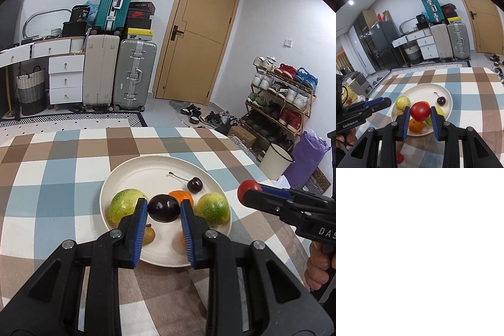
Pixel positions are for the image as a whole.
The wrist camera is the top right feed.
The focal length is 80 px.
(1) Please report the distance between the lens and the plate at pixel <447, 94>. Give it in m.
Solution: It's about 0.257 m away.
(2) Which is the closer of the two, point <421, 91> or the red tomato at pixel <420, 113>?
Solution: Going with the red tomato at pixel <420, 113>.
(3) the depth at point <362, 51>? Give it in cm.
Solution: Depth: 245.8 cm.
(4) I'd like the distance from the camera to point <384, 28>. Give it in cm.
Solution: About 163.6 cm.
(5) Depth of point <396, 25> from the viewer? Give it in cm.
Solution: 189.8 cm from the camera.
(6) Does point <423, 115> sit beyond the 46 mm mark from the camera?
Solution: Yes
